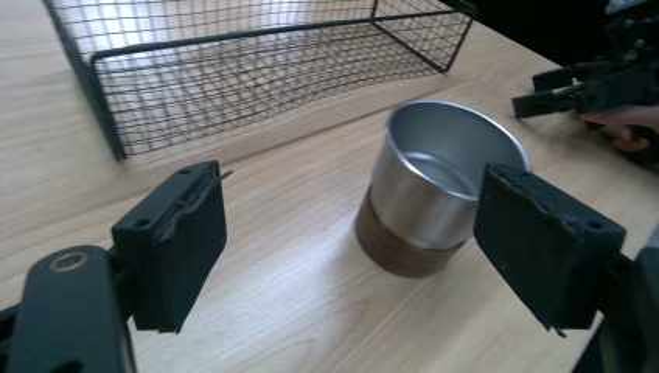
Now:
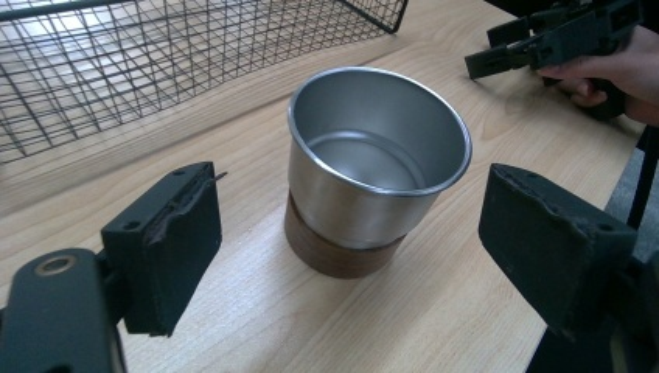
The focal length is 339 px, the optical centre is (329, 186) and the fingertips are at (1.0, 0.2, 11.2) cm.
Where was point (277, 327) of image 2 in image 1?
[351, 309]
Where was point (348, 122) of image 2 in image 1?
[420, 144]
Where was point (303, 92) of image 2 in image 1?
[396, 116]
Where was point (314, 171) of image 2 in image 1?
[402, 173]
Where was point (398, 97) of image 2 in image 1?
[465, 126]
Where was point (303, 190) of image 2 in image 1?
[389, 192]
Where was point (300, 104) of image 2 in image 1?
[394, 125]
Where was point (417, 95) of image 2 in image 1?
[482, 126]
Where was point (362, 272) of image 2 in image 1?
[423, 273]
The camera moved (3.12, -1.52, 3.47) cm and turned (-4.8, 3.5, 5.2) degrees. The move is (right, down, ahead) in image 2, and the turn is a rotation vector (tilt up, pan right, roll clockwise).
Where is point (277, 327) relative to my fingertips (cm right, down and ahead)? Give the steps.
Same point in image 1: (351, 309)
Lens distortion: small
With the camera's turn undone = (351, 309) rotated by (4.8, -3.5, -5.2) degrees = (339, 276)
Shift in x = 339 − 277 = 62 px
Pixels from centre = 339 − 329 = 10 px
Depth = (focal length × move right − pixels from centre × move ahead) ÷ shift = (339 × 3.12 − 10 × 3.47) ÷ 62 = (1057.68 − 34.7) ÷ 62 = 1022.98 ÷ 62 = 16.5 cm
Right of the camera = (x − centre x) × depth ÷ focal length = (277 − 329) × 16.5 ÷ 339 = -2.5 cm
Down from the camera = (y − centre y) × depth ÷ focal length = (327 − 186) × 16.5 ÷ 339 = 6.9 cm
From the fingertips = (right, down, depth) − fingertips = (-2.5, 6.9, 16.5) − (1.0, 0.2, 11.2) = (-3.5, 6.7, 5.3) cm
Between the fingers? no
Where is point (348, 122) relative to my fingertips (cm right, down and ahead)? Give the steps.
Same point in image 1: (420, 144)
Lens distortion: small
With the camera's turn undone = (420, 144) rotated by (4.8, -3.5, -5.2) degrees = (394, 108)
Shift in x = 394 − 348 = 46 px
Pixels from centre = 394 − 329 = 65 px
Depth = (focal length × move right − pixels from centre × move ahead) ÷ shift = (339 × 3.12 − 65 × 3.47) ÷ 46 = (1057.68 − 225.55) ÷ 46 = 832.13 ÷ 46 = 18.1 cm
Right of the camera = (x − centre x) × depth ÷ focal length = (348 − 329) × 18.1 ÷ 339 = 1.0 cm
Down from the camera = (y − centre y) × depth ÷ focal length = (122 − 186) × 18.1 ÷ 339 = -3.4 cm
From the fingertips = (right, down, depth) − fingertips = (1.0, -3.4, 18.1) − (1.0, 0.2, 11.2) = (0.0, -3.6, 6.9) cm
Between the fingers? no
